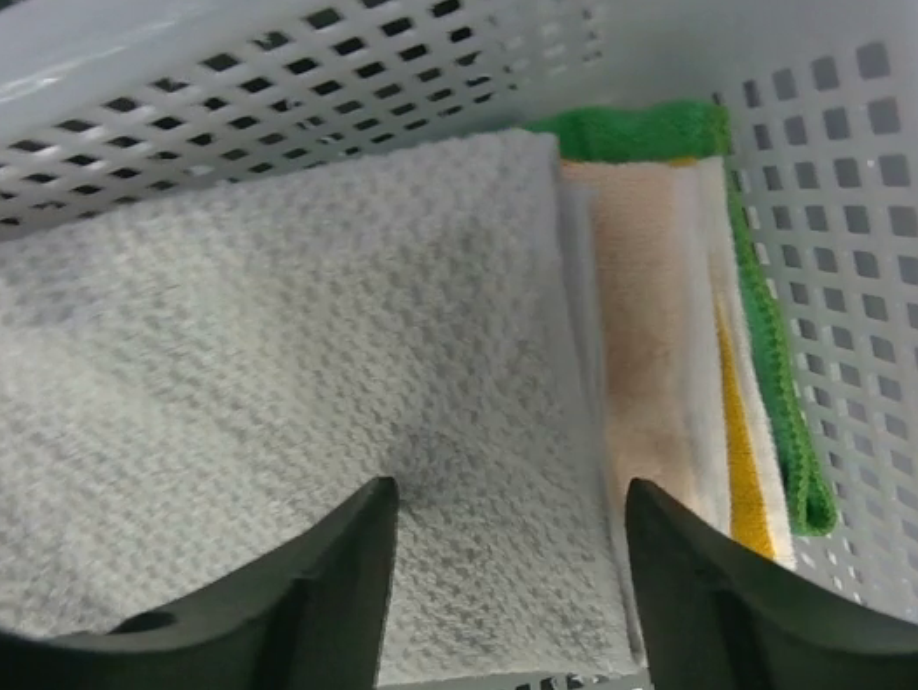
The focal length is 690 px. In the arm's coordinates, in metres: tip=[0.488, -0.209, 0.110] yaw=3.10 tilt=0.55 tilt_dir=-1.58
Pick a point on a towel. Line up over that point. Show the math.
Towel: at (187, 369)
Spot straight below the gripper: (511, 478)
Gap right in the image ≈ -0.070 m
Gap up in the image ≈ 0.027 m
Image right, in the arm's axes = (cos(yaw), sin(yaw)) = (cos(3.10), sin(3.10)) = (-0.999, 0.042)
Image up, in the arm's axes = (-sin(yaw), cos(yaw)) = (-0.042, -0.999)
Move = gap right · image right + gap up · image up = -0.070 · (-0.999, 0.042) + 0.027 · (-0.042, -0.999) = (0.069, -0.030) m
Target = tip + move = (0.488, -0.209) + (0.069, -0.030) = (0.557, -0.239) m
Length of the move = √(0.069² + (-0.030)²) = 0.075 m
Lined up already (within 0.02 m)? 0.075 ≥ 0.02, so no
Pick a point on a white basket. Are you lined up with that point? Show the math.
White basket: at (889, 103)
Spot straight below the gripper: (511, 478)
Gap right in the image ≈ 0.073 m
Gap up in the image ≈ 0.078 m
Image right, in the arm's axes = (cos(yaw), sin(yaw)) = (cos(3.10), sin(3.10)) = (-0.999, 0.042)
Image up, in the arm's axes = (-sin(yaw), cos(yaw)) = (-0.042, -0.999)
Move = gap right · image right + gap up · image up = 0.073 · (-0.999, 0.042) + 0.078 · (-0.042, -0.999) = (-0.076, -0.075) m
Target = tip + move = (0.488, -0.209) + (-0.076, -0.075) = (0.412, -0.284) m
Length of the move = √((-0.076)² + (-0.075)²) = 0.107 m
Lined up (within 0.02 m)? 0.107 ≥ 0.02, so no
